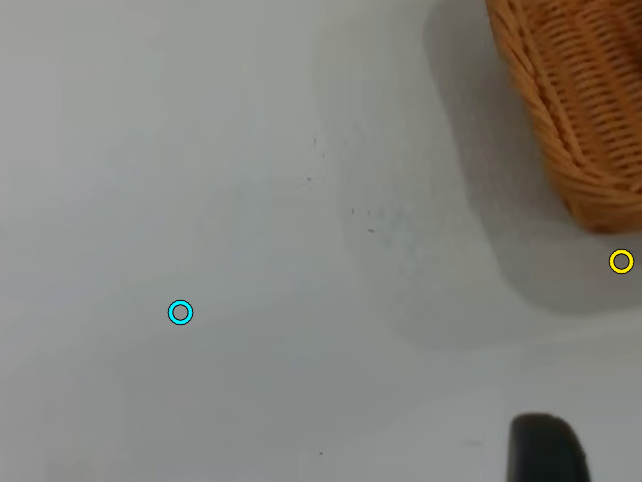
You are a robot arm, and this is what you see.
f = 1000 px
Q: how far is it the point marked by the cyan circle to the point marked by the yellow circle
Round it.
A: It comes to 21 centimetres.
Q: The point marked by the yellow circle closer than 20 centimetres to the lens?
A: no
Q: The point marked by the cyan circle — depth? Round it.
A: The camera is 46 centimetres from the point marked by the cyan circle.
